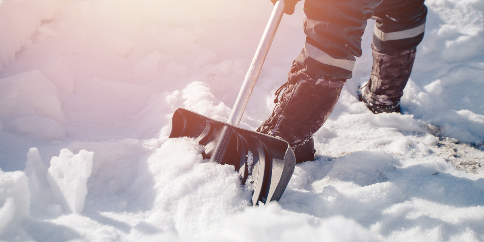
(1) Quick one: depth of the ice chunk at column 36, row 180?
Solution: It's about 79.6 cm away.
(2) Need the farther of the winter boot at column 302, row 111 and pixel column 270, row 192 from the camera.
Solution: Looks like the winter boot at column 302, row 111.
(3) Measure how far the ice chunk at column 36, row 180 and pixel column 315, row 30 are from each other.
Solution: Around 94.0 cm, point to point.
(4) how far away is pixel column 315, row 30 from the camera in this shot
Solution: 95.0 cm, roughly.
(5) So which is further, pixel column 343, row 44 or pixel column 354, row 125?
Solution: Probably pixel column 354, row 125.
